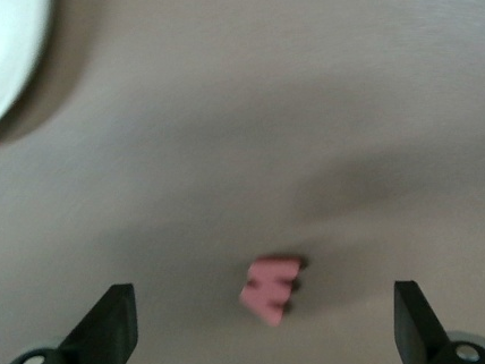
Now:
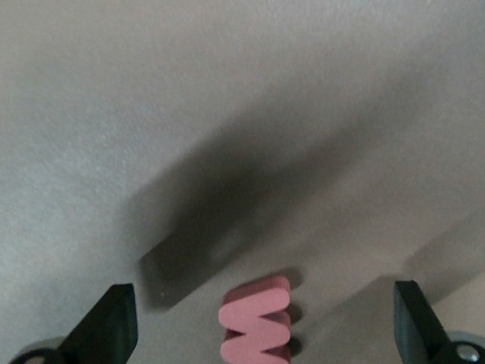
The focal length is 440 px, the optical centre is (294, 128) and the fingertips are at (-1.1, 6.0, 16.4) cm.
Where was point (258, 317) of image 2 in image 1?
[272, 281]
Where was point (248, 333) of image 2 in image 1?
[262, 289]
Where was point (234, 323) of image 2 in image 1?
[255, 280]
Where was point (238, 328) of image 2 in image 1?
[257, 284]
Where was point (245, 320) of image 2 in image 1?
[263, 280]
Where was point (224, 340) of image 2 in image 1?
[245, 289]
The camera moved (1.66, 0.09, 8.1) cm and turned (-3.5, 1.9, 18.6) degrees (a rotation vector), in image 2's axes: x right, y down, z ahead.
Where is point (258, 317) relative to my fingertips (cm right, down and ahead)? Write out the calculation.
In image 1: (272, 281)
Lens distortion: small
Without the rotation = (272, 281) rotated by (3.5, -1.9, -18.6) degrees = (303, 253)
Disparity in y = 253 - 317 = -64 px
Pixels from centre = 253 - 128 = 125 px
Depth = (focal length * move down - pixels from centre * move ahead) / disparity = (440 * 0.09 - 125 * 8.1) / (-64) = (39.6 - 1012.5) / (-64) = -972.9 / (-64) = 15.2 cm
Right of the camera = (x - centre x) * depth / focal length = (258 - 294) * 15.2 / 440 = -1.2 cm
Down from the camera = (y - centre y) * depth / focal length = (317 - 128) * 15.2 / 440 = 6.5 cm
Offset = (right, down, depth) - fingertips = (-1.2, 6.5, 15.2) - (-1.1, 6.0, 16.4) = (-0.1, 0.5, -1.2) cm
If I closed now, would that point be between the fingertips? yes
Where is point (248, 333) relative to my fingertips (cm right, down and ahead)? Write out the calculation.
In image 1: (262, 289)
Lens distortion: small
Without the rotation = (262, 289) rotated by (3.5, -1.9, -18.6) degrees = (296, 264)
Disparity in y = 264 - 333 = -69 px
Pixels from centre = 264 - 128 = 136 px
Depth = (focal length * move down - pixels from centre * move ahead) / disparity = (440 * 0.09 - 136 * 8.1) / (-69) = (39.6 - 1101.6) / (-69) = -1062 / (-69) = 15.4 cm
Right of the camera = (x - centre x) * depth / focal length = (248 - 294) * 15.4 / 440 = -1.6 cm
Down from the camera = (y - centre y) * depth / focal length = (333 - 128) * 15.4 / 440 = 7.2 cm
Offset = (right, down, depth) - fingertips = (-1.6, 7.2, 15.4) - (-1.1, 6.0, 16.4) = (-0.5, 1.2, -1.0) cm
If I closed now, would that point be between the fingertips? maybe
